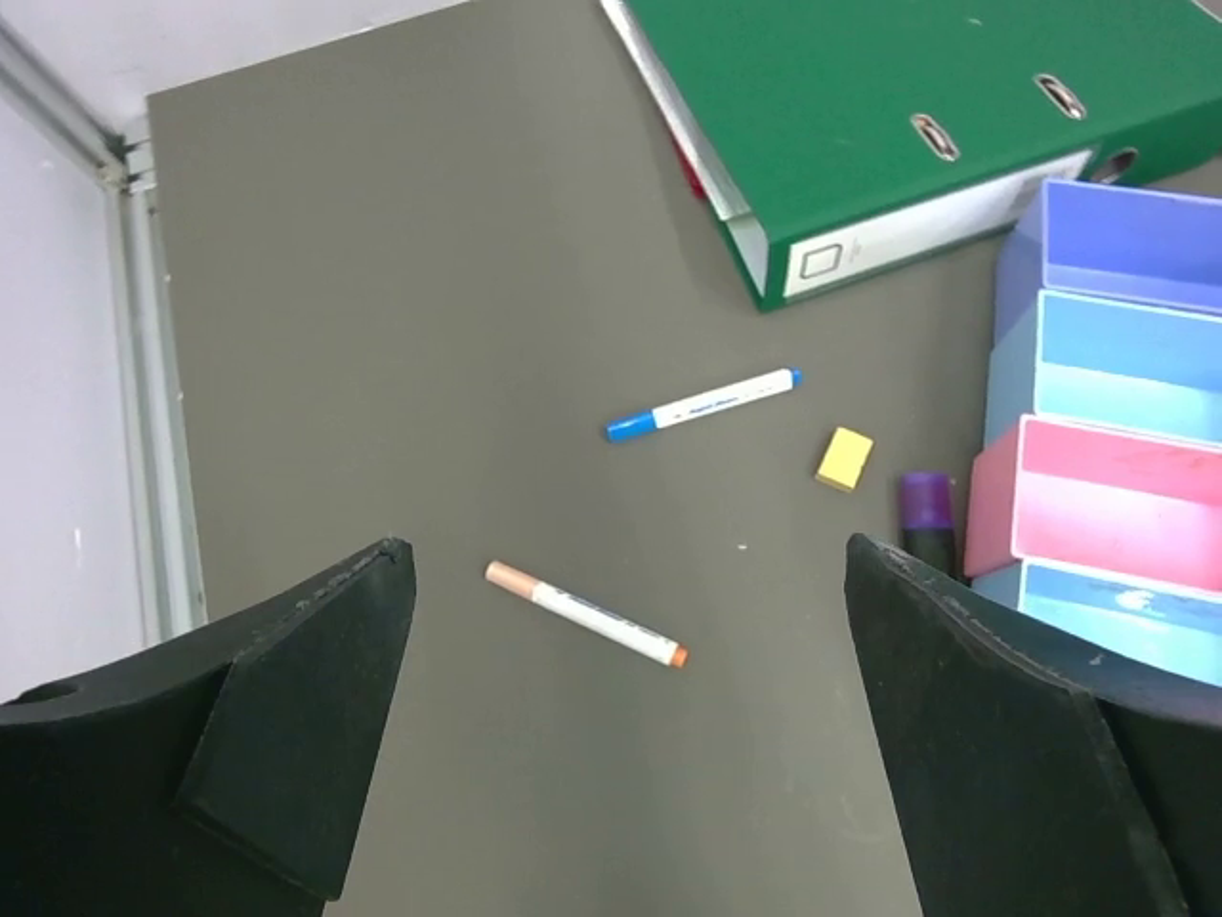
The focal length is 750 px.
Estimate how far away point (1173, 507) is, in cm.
41.6
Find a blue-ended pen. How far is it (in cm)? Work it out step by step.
Location: (783, 381)
Edges: (606, 434), (801, 374)
Span in the image = √((801 - 606)² + (434 - 374)²) = 204 px
True span ≈ 12.5 cm
Depth = focal length · true span / span in the image = 750 · 12.5 / 204 = 46.0 cm
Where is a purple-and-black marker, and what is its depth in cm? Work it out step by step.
Location: (927, 516)
Edges: (901, 526), (952, 524)
Span in the image = √((952 - 901)² + (526 - 524)²) = 51 px
True span ≈ 2.8 cm
Depth = focal length · true span / span in the image = 750 · 2.8 / 51 = 41.2 cm
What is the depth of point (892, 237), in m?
0.44
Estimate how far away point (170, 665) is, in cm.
8.5
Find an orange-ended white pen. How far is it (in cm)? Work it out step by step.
Location: (583, 612)
Edges: (488, 567), (684, 660)
Span in the image = √((684 - 488)² + (660 - 567)²) = 217 px
True span ≈ 12.3 cm
Depth = focal length · true span / span in the image = 750 · 12.3 / 217 = 42.5 cm
